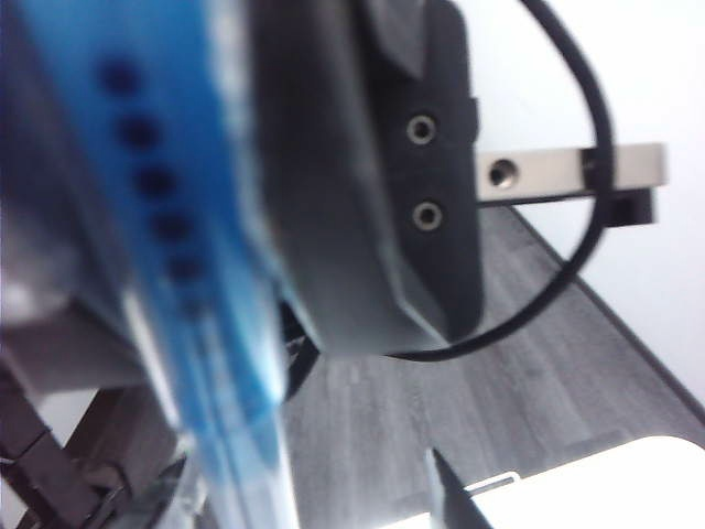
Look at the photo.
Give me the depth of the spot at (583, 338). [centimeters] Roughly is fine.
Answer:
approx. 172cm
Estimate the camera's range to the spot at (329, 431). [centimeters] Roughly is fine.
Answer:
approx. 181cm
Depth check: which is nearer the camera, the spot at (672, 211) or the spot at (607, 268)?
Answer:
the spot at (672, 211)
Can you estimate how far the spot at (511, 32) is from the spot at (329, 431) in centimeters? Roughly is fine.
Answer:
approx. 160cm
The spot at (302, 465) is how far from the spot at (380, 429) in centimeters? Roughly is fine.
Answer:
approx. 30cm
